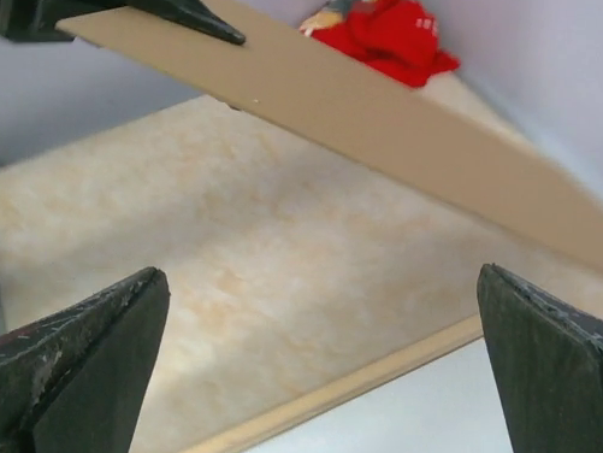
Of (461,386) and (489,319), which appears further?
(461,386)

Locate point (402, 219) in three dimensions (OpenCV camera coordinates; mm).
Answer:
(129, -9, 655)

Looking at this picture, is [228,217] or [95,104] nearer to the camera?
[228,217]

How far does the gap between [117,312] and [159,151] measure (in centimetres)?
66.2

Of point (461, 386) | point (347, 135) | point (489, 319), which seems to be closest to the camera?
point (489, 319)

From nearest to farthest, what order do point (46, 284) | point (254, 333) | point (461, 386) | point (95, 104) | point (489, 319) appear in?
1. point (489, 319)
2. point (461, 386)
3. point (254, 333)
4. point (46, 284)
5. point (95, 104)

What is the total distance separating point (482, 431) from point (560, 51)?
470 millimetres

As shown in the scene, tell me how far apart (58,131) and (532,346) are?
0.838 metres

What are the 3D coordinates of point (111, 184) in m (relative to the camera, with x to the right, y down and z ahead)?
(-0.255, -0.057, 0.717)

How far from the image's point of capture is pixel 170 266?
25.07 inches

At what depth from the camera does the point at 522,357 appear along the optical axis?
115 mm

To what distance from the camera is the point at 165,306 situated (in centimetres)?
15.3

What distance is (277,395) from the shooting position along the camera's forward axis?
1.776 feet

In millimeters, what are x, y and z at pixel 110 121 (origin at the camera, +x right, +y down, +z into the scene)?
(-303, -168, 842)

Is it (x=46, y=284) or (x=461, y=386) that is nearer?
(x=461, y=386)

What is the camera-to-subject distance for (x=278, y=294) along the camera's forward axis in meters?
0.606

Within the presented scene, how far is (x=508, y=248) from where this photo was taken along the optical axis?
24.44 inches

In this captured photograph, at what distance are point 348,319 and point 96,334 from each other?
0.492 meters

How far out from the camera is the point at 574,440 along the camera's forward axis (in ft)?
0.297

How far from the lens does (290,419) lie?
0.517 meters

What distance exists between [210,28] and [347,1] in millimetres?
598

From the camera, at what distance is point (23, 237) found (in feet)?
2.213

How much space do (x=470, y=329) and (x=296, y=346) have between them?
0.188 meters
